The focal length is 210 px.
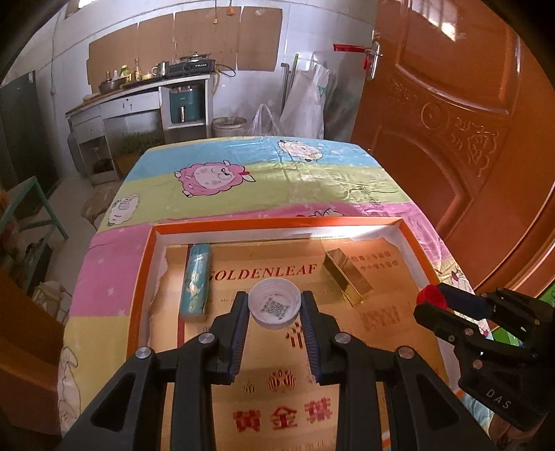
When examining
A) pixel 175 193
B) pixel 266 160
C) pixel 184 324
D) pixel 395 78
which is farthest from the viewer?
pixel 395 78

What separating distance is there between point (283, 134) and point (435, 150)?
94.9cm

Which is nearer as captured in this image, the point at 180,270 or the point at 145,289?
the point at 145,289

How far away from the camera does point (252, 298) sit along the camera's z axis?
0.119 m

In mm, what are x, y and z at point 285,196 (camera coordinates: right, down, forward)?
(15, -66, 298)

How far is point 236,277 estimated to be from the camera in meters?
0.201

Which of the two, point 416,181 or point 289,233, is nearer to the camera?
point 289,233

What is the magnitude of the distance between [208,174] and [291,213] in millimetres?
161

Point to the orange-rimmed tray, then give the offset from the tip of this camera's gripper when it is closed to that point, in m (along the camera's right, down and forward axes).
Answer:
(278,222), offset (0.003, -0.056, 0.090)

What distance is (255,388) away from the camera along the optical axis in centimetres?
13.5

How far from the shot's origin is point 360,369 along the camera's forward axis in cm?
6.0

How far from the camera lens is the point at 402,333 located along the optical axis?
0.171 meters

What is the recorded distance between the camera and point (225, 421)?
11.5 centimetres

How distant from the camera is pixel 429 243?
0.888 feet

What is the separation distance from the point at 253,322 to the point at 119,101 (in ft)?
5.364

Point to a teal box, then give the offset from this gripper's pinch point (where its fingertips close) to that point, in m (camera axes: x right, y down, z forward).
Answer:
[196, 281], offset (-0.070, 0.000, 0.047)

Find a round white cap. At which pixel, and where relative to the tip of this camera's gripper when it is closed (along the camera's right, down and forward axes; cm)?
[275, 304], offset (0.0, 0.0, -1.2)

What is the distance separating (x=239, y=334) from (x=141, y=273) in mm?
129

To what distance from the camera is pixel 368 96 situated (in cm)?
68.7

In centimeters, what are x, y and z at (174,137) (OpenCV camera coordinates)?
(-75.7, -78.1, 132.2)
